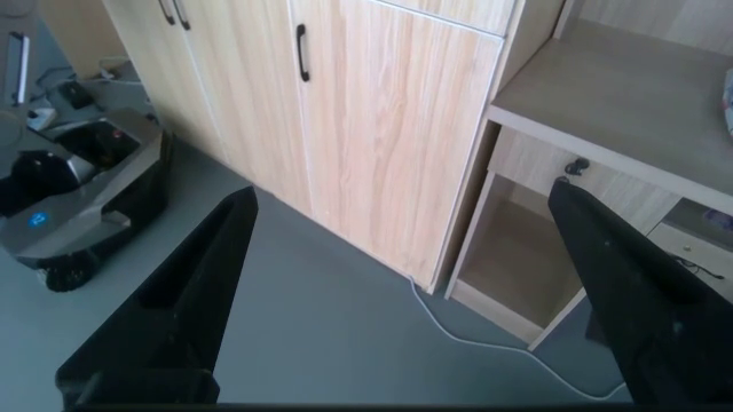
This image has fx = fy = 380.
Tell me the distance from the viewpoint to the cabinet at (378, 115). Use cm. 75.1 centimetres
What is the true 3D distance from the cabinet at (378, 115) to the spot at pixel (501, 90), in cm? 23.6 centimetres
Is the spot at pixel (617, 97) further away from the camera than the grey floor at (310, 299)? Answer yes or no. No
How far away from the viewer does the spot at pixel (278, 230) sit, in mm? 1209 millimetres
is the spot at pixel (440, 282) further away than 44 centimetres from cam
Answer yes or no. Yes
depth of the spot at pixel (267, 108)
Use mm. 950 millimetres
